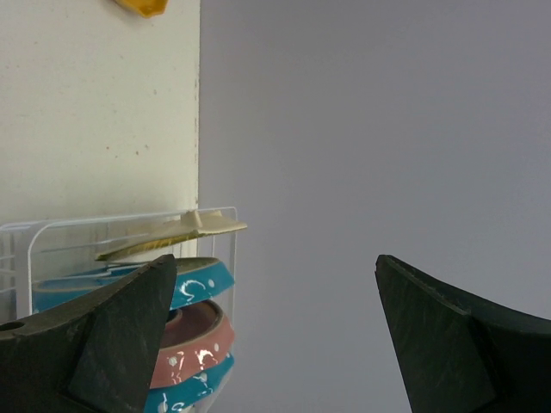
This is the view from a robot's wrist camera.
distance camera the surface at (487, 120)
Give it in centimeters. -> ~57.8 centimeters.
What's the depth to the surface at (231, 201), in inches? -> ~27.3 inches.
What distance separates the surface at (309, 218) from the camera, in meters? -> ~0.664 meters.
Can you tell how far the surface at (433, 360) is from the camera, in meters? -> ~0.095 meters.
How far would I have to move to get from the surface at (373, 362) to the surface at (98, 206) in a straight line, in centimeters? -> ~56.8 centimeters.
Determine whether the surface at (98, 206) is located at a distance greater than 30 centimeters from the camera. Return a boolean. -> True
